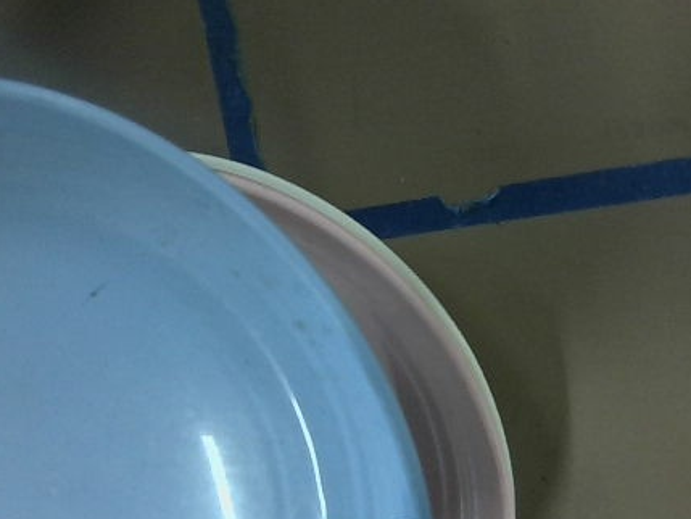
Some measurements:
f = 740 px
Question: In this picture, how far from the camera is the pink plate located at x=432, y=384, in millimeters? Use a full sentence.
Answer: From the viewpoint of this photo, the pink plate located at x=432, y=384 is 202 millimeters away.

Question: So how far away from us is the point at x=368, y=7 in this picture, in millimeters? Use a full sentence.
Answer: Looking through the camera, the point at x=368, y=7 is about 206 millimeters away.

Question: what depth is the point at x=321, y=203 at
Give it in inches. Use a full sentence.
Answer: The distance from the camera to the point at x=321, y=203 is 7.5 inches.

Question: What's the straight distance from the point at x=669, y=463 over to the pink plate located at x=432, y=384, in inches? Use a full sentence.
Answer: distance from the point at x=669, y=463 to the pink plate located at x=432, y=384 is roughly 3.0 inches

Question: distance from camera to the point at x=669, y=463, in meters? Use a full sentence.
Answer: In camera coordinates, the point at x=669, y=463 has a depth of 0.210 meters.

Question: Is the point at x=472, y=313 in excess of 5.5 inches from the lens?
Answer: yes

